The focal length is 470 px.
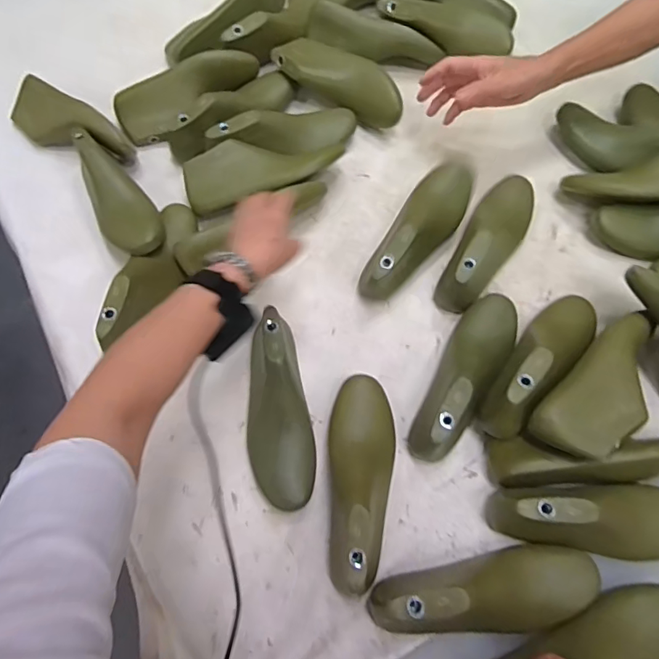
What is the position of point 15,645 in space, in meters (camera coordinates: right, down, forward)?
(-0.124, 0.124, 0.183)

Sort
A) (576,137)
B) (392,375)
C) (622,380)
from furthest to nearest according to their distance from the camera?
(576,137)
(392,375)
(622,380)

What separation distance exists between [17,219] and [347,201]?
0.479 metres

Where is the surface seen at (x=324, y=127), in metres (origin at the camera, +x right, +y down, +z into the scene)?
(-0.008, -0.306, 0.713)

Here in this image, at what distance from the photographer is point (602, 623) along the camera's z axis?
1.546ft

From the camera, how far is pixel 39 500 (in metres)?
0.253

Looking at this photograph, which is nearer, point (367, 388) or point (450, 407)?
point (450, 407)

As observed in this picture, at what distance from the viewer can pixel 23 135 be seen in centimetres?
72.1

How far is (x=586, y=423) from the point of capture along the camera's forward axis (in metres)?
0.511

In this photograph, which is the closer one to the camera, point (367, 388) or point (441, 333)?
point (367, 388)

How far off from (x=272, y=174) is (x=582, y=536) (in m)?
0.564

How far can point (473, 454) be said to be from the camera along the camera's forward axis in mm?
578

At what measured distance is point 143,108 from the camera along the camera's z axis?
0.730m

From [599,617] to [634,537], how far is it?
0.297ft

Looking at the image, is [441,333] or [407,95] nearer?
[441,333]

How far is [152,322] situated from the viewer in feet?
1.313

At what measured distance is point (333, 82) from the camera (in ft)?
2.347

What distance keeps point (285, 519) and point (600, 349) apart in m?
0.413

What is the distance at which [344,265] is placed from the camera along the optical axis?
67.7cm

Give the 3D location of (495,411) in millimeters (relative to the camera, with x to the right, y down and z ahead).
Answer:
(188, 93, 543)

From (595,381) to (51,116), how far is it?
822mm

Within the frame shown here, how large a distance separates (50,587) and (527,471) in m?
0.467

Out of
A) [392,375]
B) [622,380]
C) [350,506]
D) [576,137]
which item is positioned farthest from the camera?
[576,137]
